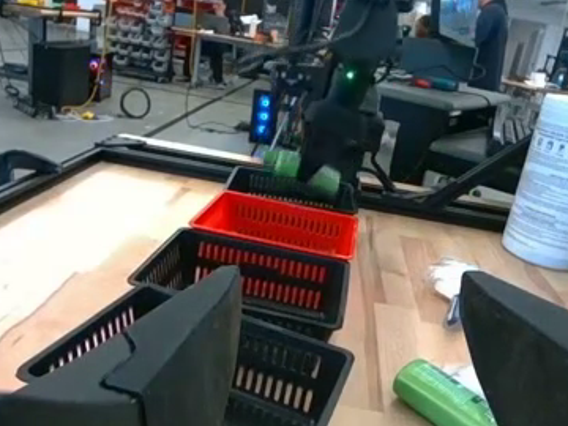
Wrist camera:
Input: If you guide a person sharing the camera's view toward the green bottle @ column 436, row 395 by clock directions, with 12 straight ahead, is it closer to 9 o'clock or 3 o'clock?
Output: 3 o'clock
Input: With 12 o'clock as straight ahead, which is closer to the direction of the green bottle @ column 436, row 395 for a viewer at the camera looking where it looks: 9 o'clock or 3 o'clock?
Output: 3 o'clock
